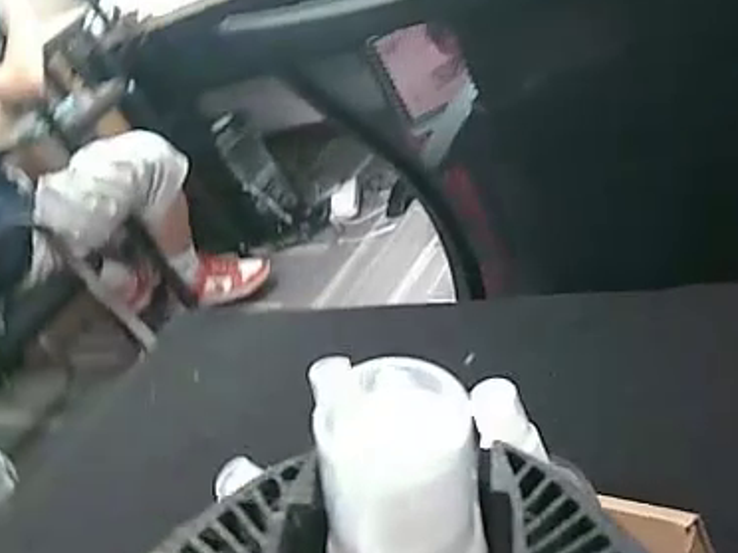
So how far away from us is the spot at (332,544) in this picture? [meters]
Roughly 0.124 m.
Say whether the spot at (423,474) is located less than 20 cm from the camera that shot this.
yes
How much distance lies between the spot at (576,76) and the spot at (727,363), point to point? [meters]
About 0.266 m apart.
